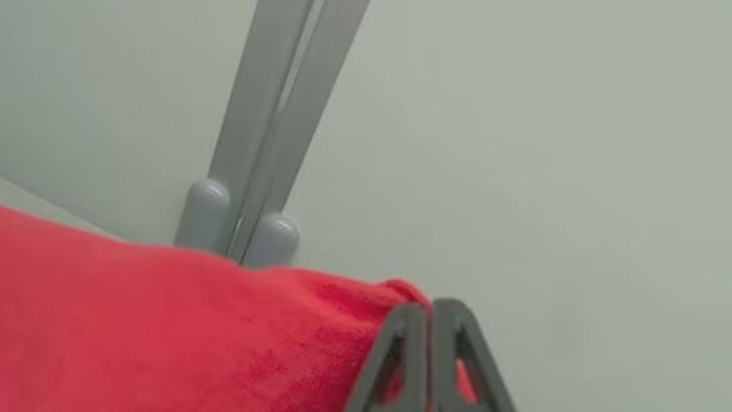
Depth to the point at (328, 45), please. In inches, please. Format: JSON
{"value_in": 20.7}

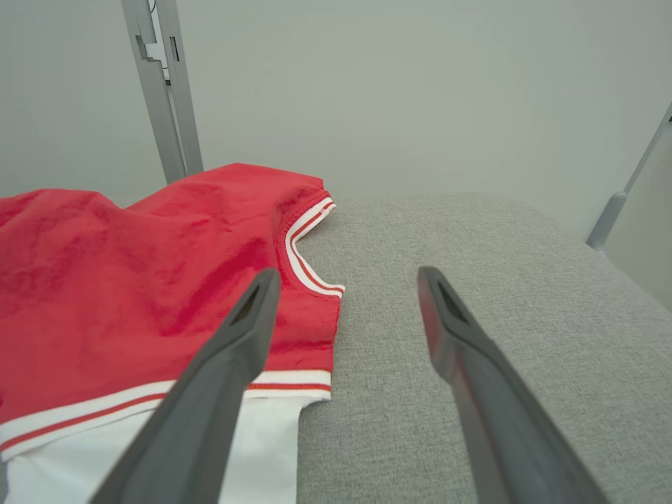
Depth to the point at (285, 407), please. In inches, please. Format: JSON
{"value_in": 7.1}

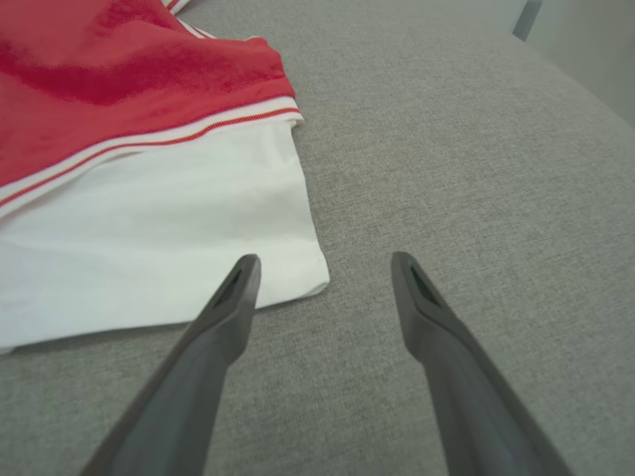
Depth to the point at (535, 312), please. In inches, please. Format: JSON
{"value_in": 5.2}

